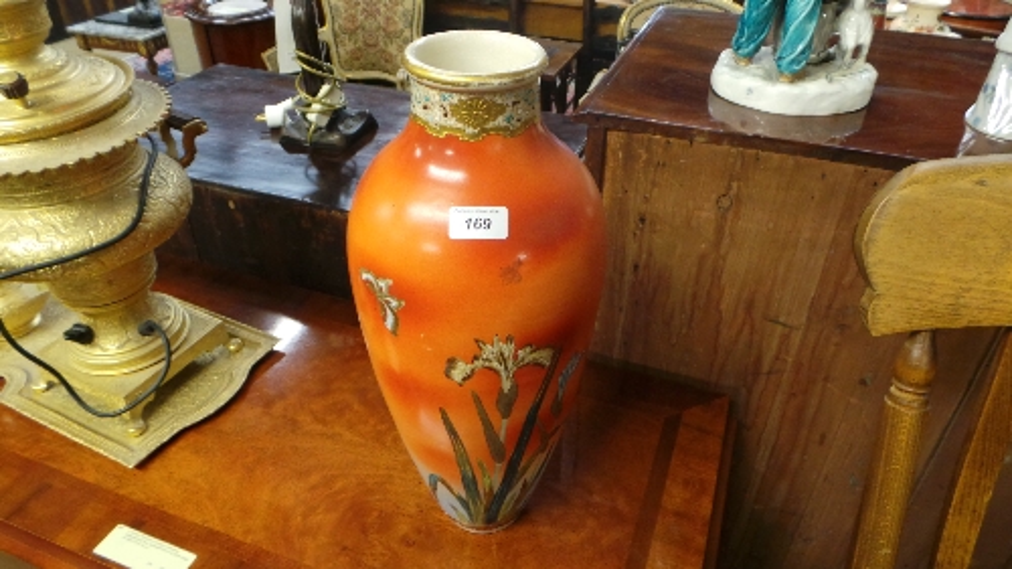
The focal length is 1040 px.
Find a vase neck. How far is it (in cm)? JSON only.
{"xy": [474, 110], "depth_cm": 74.3}
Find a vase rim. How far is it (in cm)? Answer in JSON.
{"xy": [474, 59], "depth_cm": 80.1}
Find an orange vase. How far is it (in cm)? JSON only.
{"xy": [478, 274], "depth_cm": 74.5}
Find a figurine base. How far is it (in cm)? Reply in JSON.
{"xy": [796, 94], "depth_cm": 89.8}
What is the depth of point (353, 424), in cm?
105.7
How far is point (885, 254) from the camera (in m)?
0.673
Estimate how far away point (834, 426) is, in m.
1.050
